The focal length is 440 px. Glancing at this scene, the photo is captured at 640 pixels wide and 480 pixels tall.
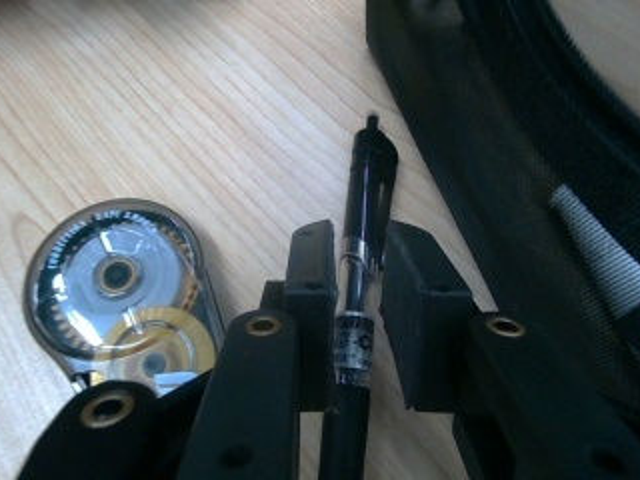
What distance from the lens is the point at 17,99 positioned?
16.3 centimetres

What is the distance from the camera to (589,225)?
75 mm

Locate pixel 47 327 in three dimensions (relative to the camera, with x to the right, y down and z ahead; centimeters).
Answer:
(-7.1, 2.3, 11.2)

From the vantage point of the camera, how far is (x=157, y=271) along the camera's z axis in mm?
120

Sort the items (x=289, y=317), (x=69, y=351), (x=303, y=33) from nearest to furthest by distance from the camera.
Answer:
(x=289, y=317)
(x=69, y=351)
(x=303, y=33)

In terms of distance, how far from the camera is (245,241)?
5.53 inches

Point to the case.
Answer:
(531,181)

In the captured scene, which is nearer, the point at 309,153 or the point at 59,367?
the point at 59,367

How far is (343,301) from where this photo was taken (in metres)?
0.101

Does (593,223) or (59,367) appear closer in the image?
(593,223)

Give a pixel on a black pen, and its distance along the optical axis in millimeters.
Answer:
(359, 263), 108 millimeters

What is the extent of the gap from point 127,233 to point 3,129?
80 mm

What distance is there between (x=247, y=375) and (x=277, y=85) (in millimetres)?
137

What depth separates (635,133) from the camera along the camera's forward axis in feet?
0.199

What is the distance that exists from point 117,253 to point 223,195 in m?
0.041

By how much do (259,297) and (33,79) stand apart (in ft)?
0.422

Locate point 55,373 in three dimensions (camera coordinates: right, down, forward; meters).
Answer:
(-0.074, 0.037, 0.119)

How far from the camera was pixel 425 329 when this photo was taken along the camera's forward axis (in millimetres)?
76

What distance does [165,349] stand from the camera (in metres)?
0.111
